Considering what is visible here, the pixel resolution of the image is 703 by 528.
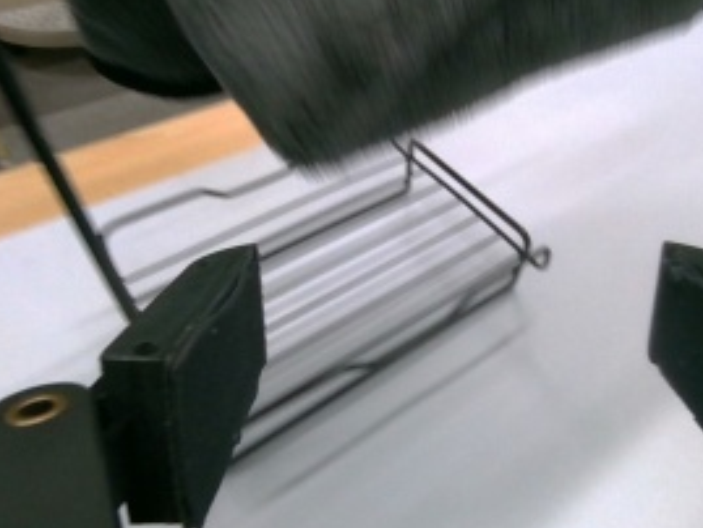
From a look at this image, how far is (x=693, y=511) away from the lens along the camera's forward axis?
255mm

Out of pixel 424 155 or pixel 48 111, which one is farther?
pixel 48 111

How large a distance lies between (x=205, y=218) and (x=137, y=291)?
6.9cm

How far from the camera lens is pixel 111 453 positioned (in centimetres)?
6.5

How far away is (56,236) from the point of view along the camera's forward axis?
375 millimetres

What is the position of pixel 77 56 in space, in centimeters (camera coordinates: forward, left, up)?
(169.2, 79.3, 60.5)

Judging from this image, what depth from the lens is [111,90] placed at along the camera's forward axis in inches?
62.06

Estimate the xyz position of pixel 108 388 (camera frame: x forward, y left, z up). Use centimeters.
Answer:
(6.7, 2.7, -1.4)

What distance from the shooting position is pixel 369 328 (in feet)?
1.071

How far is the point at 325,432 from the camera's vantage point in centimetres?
28.6

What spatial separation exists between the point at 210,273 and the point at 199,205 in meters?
0.323

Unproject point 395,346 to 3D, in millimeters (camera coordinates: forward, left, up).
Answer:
(318, -25, -46)

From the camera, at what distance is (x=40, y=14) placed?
5.236 ft

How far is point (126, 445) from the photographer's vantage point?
6.8 cm

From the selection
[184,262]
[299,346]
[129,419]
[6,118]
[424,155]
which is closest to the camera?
[129,419]

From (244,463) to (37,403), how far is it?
226mm

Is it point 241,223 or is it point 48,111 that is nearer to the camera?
point 241,223

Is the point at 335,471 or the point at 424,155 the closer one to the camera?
the point at 335,471

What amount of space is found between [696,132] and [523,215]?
0.199m

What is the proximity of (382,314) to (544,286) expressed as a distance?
104 mm

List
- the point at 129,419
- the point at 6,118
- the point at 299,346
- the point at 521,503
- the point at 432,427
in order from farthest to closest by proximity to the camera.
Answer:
the point at 6,118 > the point at 299,346 > the point at 432,427 > the point at 521,503 > the point at 129,419

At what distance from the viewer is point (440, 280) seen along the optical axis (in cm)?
34.9

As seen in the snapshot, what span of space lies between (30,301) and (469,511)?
0.877 ft
